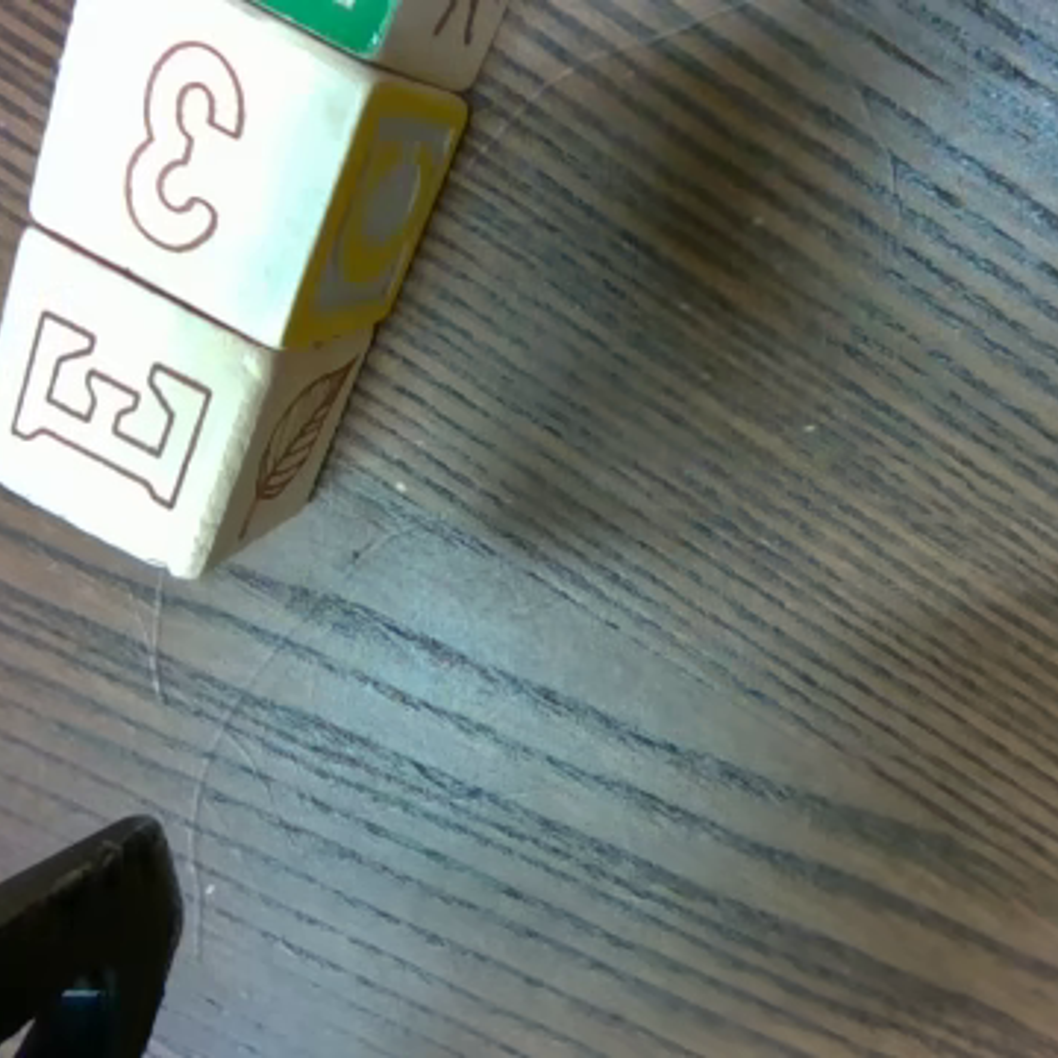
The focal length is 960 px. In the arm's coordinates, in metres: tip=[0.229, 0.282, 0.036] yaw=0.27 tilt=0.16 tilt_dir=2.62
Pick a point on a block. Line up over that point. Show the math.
Block: at (157, 427)
Going straight down, the gripper lands at: (664, 671)
Gap right in the picture ~ -0.054 m
Gap up in the picture ~ 0.041 m
Picture right, in the arm's axes = (cos(yaw), sin(yaw)) = (cos(0.27), sin(0.27)) = (0.964, 0.267)
Picture up, in the arm's axes = (-sin(yaw), cos(yaw)) = (-0.267, 0.964)
Move = gap right * picture right + gap up * picture up = -0.054 * (0.964, 0.267) + 0.041 * (-0.267, 0.964) = (-0.063, 0.025) m
Goal = tip + move = (0.229, 0.282) + (-0.063, 0.025) = (0.166, 0.307) m
Distance to move = sqrt((-0.063)**2 + 0.025**2) = 0.068 m
Lined up before the move (within 0.02 m)? 0.068 >= 0.02, so no
